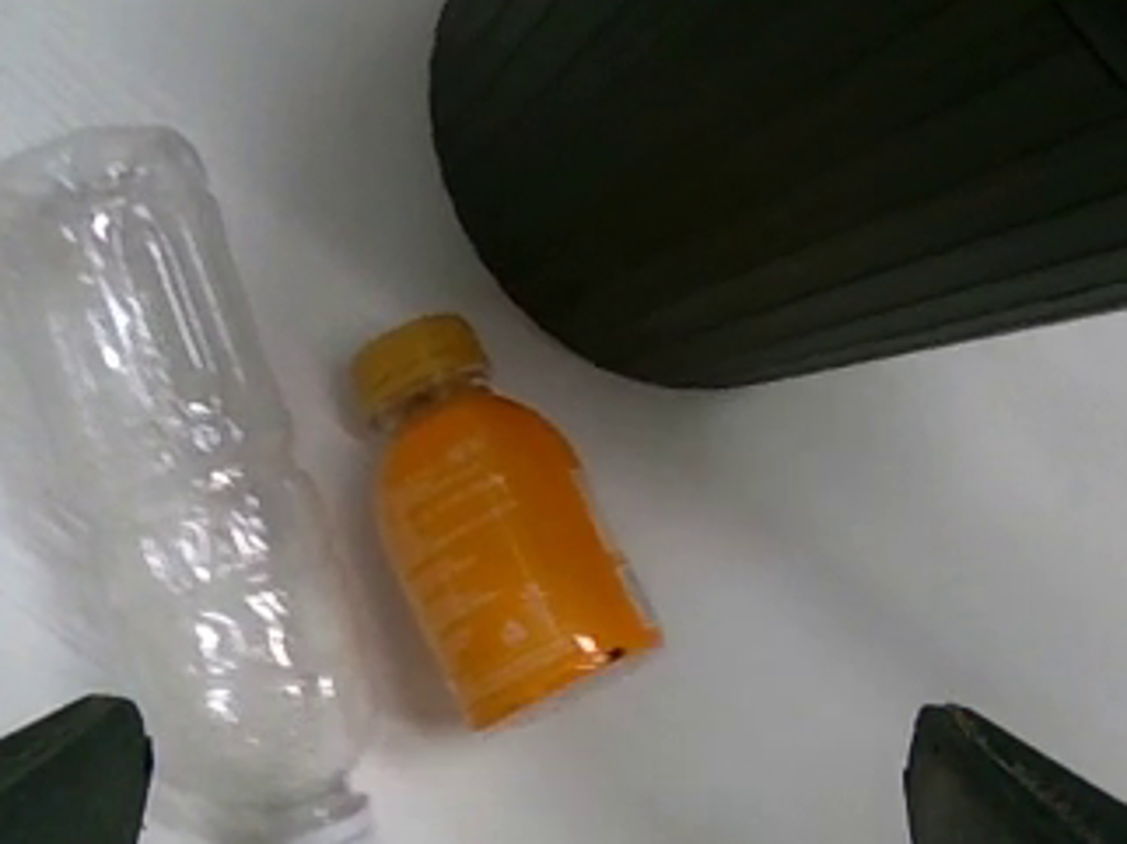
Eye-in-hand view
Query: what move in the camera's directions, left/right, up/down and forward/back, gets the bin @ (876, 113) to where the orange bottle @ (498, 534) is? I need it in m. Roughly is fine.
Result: 0.08 meters left, 0.08 meters down, 0.11 meters forward
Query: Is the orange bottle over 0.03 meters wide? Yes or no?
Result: yes
